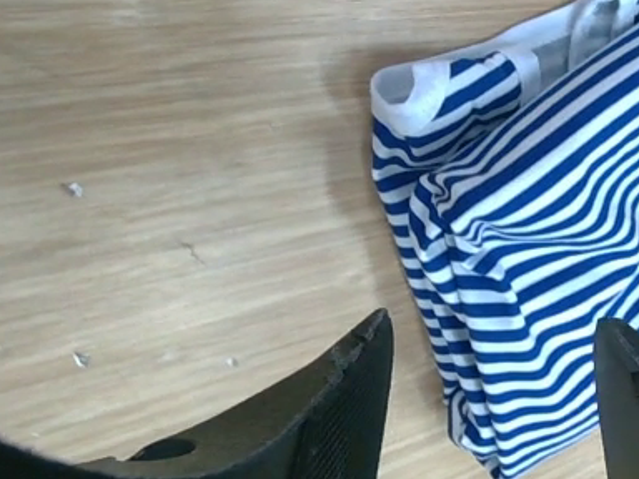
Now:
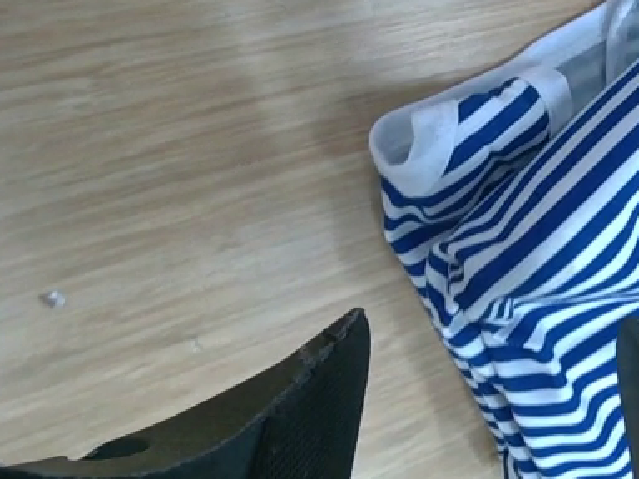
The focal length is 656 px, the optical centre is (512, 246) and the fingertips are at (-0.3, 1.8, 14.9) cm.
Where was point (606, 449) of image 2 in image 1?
[547, 381]
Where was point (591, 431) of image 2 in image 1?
[536, 361]
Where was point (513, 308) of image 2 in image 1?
[483, 237]
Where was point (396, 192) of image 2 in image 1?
[389, 133]
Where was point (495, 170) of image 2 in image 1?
[472, 128]
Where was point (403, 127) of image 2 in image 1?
[403, 75]
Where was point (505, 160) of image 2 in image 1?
[481, 120]
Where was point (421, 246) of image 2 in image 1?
[402, 188]
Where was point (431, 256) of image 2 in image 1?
[418, 187]
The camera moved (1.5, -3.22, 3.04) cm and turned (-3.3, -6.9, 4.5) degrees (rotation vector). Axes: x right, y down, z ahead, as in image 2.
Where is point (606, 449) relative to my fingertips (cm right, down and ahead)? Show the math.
Same point in image 1: (547, 381)
Lens distortion: small
Without the rotation = (547, 381) rotated by (3.3, 6.9, -4.5) degrees = (635, 337)
Parallax in y = 337 - 449 = -112 px
Pixels from centre = 337 - 246 = 91 px
Depth = (focal length * move down - pixels from centre * move ahead) / parallax = (656 * (-3.22) - 91 * 3.04) / (-112) = (-2112.32 - 276.64) / (-112) = -2388.96 / (-112) = 21.3 cm
Right of the camera = (x - centre x) * depth / focal length = (606 - 512) * 21.3 / 656 = 3.1 cm
Down from the camera = (y - centre y) * depth / focal length = (449 - 246) * 21.3 / 656 = 6.6 cm
Offset = (right, down, depth) - fingertips = (3.1, 6.6, 21.3) - (-0.3, 1.8, 14.9) = (3.4, 4.8, 6.4) cm
Between the fingers? no
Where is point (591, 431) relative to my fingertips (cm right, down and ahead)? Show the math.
Same point in image 1: (536, 361)
Lens distortion: small
Without the rotation = (536, 361) rotated by (3.3, 6.9, -4.5) degrees = (623, 318)
Parallax in y = 318 - 431 = -113 px
Pixels from centre = 318 - 246 = 72 px
Depth = (focal length * move down - pixels from centre * move ahead) / parallax = (656 * (-3.22) - 72 * 3.04) / (-113) = (-2112.32 - 218.88) / (-113) = -2331.2 / (-113) = 20.6 cm
Right of the camera = (x - centre x) * depth / focal length = (591 - 512) * 20.6 / 656 = 2.5 cm
Down from the camera = (y - centre y) * depth / focal length = (431 - 246) * 20.6 / 656 = 5.8 cm
Offset = (right, down, depth) - fingertips = (2.5, 5.8, 20.6) - (-0.3, 1.8, 14.9) = (2.8, 4.0, 5.7) cm
Between the fingers? no
